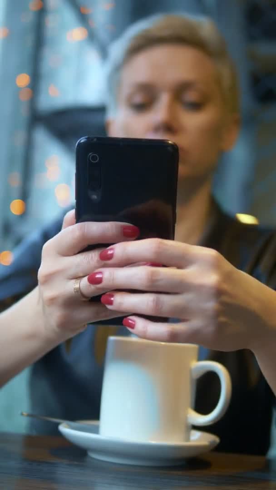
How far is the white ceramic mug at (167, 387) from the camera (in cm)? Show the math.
Opposite edges: (101, 389), (231, 389)
True size across the view ≈ 12.0 cm
Apparent size = 231 - 101 = 130 px
Focal length ≈ 560 px
Distance = focal length · true size / apparent size = 560 · 12.0 / 130 = 51.7 cm
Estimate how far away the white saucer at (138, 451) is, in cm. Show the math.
Opposite edges: (58, 429), (218, 443)
True size across the view ≈ 14.4 cm
Apparent size = √((218 - 58)² + (443 - 429)²) = 161 px
Distance = focal length · true size / apparent size = 560 · 14.4 / 161 = 50.1 cm
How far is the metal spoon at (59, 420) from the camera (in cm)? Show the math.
Opposite edges: (21, 415), (97, 424)
True size across the view ≈ 8.2 cm
Apparent size = √((97 - 21)² + (424 - 415)²) = 77 px
Distance = focal length · true size / apparent size = 560 · 8.2 / 77 = 59.6 cm
